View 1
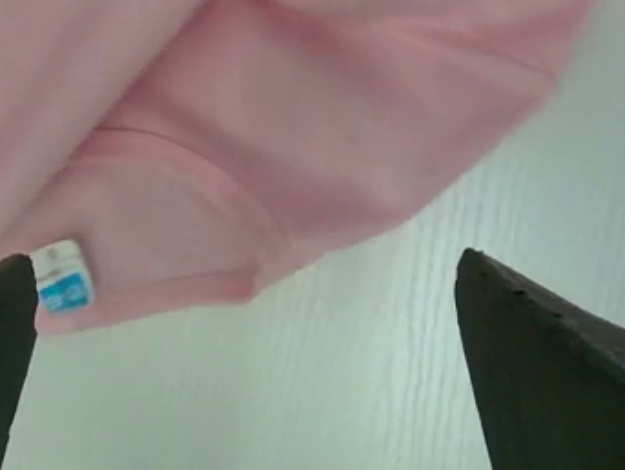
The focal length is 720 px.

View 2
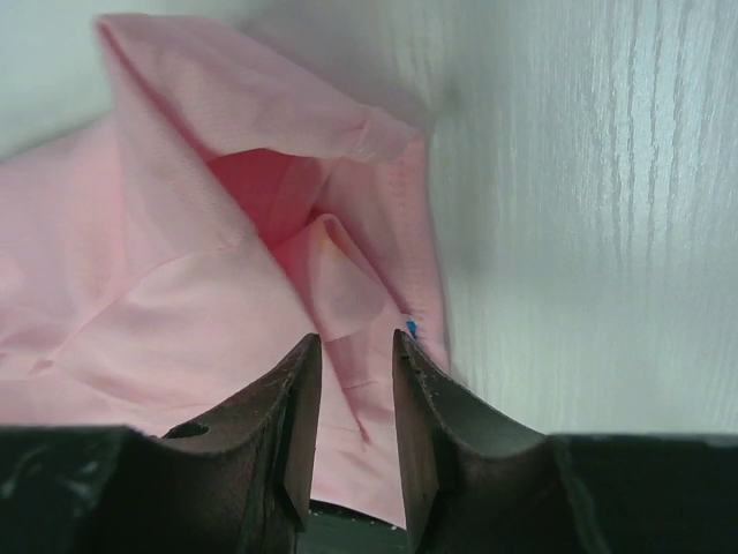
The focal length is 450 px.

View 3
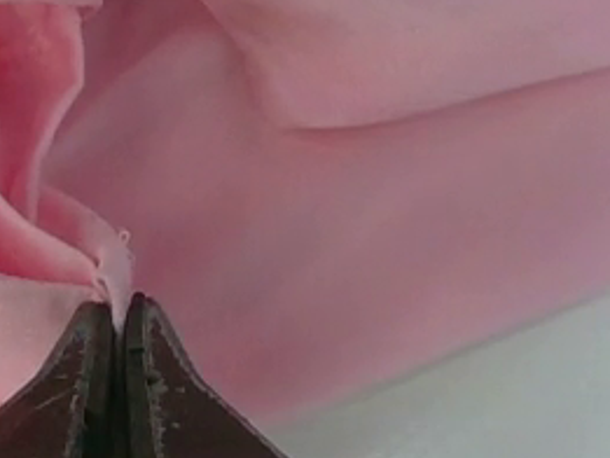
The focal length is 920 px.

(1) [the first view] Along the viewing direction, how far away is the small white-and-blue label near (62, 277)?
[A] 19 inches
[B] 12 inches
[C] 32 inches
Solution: B
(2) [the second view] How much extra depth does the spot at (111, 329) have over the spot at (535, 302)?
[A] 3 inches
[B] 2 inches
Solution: B
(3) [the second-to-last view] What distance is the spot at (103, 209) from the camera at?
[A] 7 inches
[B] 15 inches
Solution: A
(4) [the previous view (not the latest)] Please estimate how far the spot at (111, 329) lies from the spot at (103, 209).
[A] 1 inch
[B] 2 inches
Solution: B
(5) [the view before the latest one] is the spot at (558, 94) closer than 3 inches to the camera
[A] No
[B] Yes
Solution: A
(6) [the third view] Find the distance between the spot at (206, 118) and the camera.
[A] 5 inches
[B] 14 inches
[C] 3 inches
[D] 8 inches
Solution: D
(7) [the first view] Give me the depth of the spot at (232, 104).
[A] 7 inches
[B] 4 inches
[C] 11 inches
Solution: C
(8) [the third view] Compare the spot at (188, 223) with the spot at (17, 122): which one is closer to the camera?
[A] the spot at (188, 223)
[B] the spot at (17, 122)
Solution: B
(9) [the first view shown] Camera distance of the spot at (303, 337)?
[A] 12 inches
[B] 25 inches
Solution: A
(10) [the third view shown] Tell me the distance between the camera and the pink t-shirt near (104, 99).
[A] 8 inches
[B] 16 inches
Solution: A
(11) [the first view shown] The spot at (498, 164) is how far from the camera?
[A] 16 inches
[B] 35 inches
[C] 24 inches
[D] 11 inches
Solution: D
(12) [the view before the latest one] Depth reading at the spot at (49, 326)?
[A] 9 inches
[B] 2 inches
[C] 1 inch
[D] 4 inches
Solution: A
